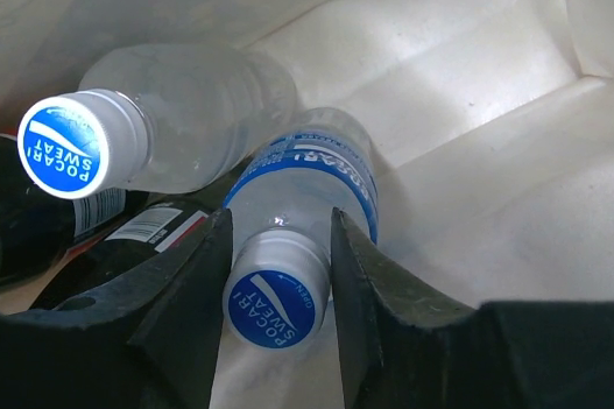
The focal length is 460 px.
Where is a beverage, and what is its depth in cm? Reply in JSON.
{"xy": [162, 118], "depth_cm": 15.7}
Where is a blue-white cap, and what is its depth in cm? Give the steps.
Location: (82, 139)
Edges: (21, 156), (145, 131)
Size in pixels = sqrt((145 - 21)^2 + (156 - 131)^2) = 126 px
Real size ≈ 3.5 cm
Distance = focal length * real size / size in pixels = 460 * 3.5 / 126 = 12.8 cm
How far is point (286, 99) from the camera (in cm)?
29.5
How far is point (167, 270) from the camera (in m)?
0.092
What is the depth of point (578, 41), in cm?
25.3
